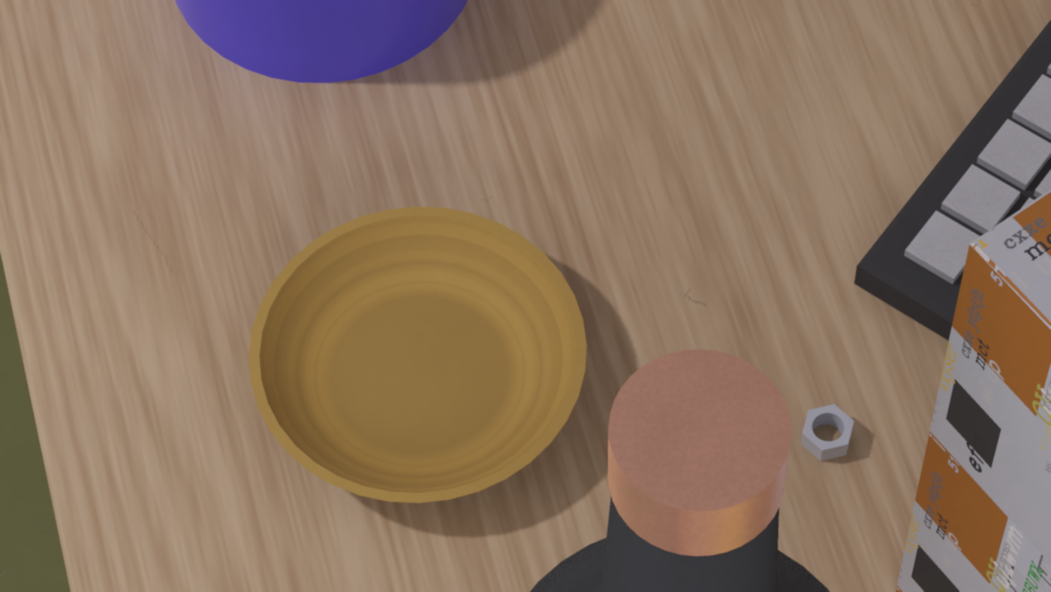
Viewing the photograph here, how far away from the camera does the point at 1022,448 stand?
26.54 inches

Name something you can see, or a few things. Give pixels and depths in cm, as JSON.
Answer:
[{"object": "bowl", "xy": [417, 354], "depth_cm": 84.0}]

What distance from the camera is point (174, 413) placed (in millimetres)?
836

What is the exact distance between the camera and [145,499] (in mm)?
823

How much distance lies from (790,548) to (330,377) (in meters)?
0.136

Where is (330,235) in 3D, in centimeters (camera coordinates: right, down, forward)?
(-5.5, -1.7, 84.5)

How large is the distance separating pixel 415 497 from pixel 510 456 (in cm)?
3.0

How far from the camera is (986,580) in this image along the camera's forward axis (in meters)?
0.736

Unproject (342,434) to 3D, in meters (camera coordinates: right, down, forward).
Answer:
(-0.050, 0.038, 0.827)

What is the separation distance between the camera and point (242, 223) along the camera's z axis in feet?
2.845

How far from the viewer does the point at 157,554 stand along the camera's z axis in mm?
815

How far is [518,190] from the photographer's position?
871 millimetres

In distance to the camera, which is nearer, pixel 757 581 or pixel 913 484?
pixel 757 581

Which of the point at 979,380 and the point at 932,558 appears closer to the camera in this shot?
the point at 979,380

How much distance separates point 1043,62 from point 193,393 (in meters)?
0.264

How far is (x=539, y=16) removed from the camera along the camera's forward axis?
0.902m

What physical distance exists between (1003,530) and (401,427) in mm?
190

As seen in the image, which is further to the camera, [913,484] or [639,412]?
[913,484]
